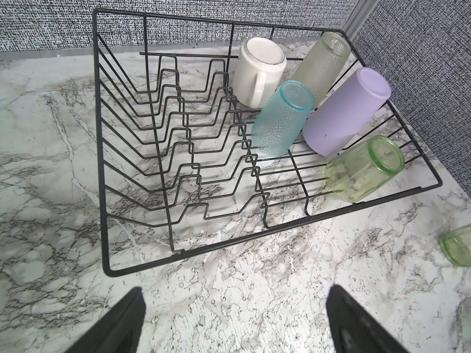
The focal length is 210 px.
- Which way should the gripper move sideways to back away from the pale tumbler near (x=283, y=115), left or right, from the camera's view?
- left
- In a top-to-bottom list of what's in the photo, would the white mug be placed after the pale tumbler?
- no
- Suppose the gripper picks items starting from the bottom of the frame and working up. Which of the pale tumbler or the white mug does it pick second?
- the white mug
